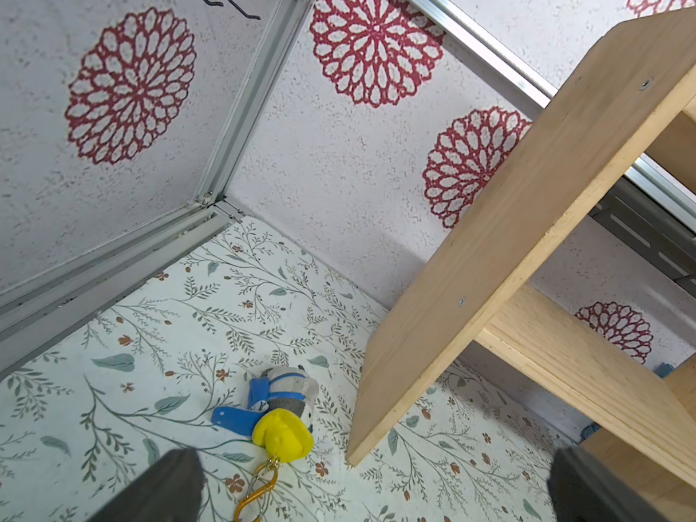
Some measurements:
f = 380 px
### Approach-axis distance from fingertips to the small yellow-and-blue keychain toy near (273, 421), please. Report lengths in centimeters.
About 19.2 centimeters along the axis.

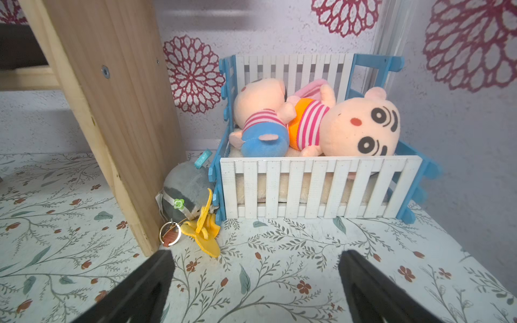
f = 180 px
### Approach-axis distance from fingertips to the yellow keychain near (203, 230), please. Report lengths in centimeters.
About 10.8 centimeters along the axis.

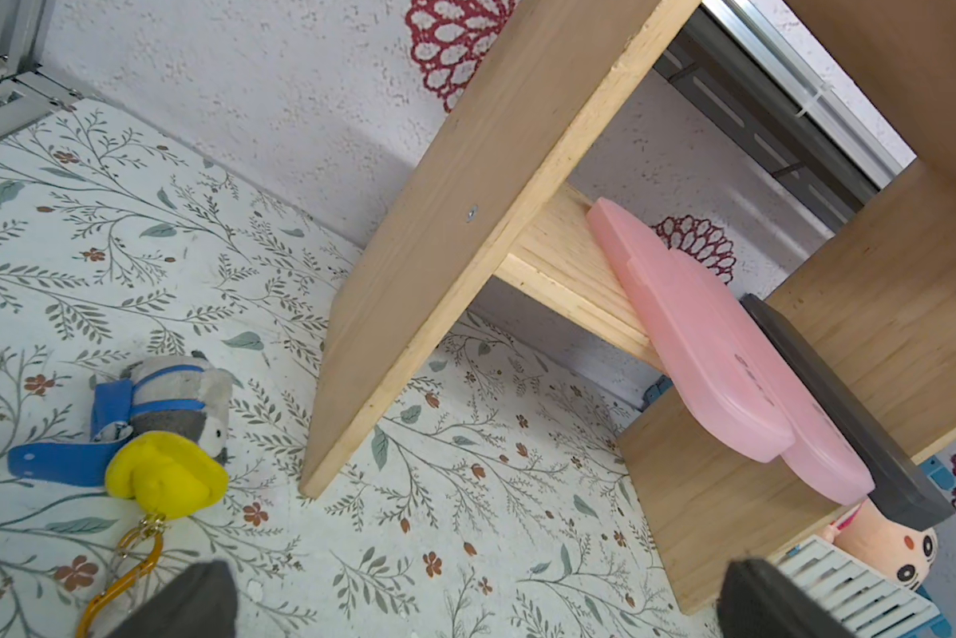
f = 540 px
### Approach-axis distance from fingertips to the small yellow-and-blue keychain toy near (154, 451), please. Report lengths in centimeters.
About 15.1 centimeters along the axis.

